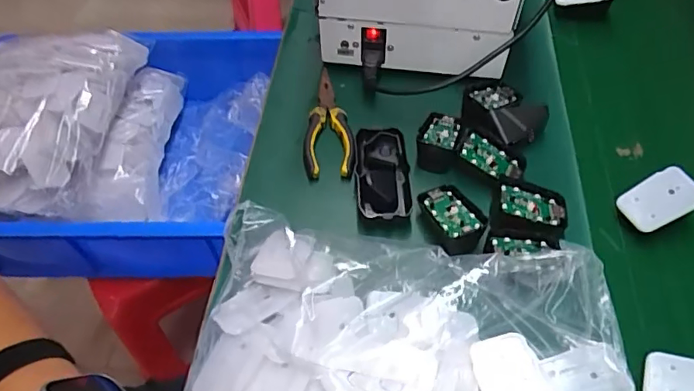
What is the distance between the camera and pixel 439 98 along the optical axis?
565 mm

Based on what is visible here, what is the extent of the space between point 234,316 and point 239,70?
1.783ft

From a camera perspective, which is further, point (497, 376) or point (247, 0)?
point (247, 0)

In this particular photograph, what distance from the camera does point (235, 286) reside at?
0.44 metres

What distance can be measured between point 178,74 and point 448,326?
71.5 cm

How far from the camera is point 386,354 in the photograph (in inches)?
14.88

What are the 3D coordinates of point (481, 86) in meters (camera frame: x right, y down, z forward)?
(0.150, -0.121, 0.568)

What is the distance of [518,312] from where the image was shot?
0.43m

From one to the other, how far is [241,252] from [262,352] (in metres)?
0.10

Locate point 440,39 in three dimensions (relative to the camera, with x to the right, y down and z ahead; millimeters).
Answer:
(103, -170, 556)

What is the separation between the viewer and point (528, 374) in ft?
1.27

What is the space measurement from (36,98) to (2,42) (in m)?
0.10

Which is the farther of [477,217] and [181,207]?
[181,207]

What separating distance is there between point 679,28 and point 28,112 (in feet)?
6.26

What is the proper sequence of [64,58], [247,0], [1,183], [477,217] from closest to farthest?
[477,217]
[1,183]
[64,58]
[247,0]

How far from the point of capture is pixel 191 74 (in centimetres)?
89.6

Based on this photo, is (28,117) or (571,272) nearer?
(571,272)

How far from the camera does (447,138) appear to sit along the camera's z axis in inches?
20.45

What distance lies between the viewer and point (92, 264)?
713 mm

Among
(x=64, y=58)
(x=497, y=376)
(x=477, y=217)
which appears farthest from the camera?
(x=64, y=58)

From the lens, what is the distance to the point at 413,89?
0.55 m

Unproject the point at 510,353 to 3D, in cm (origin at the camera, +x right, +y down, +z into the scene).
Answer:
(12.6, 12.1, 39.6)
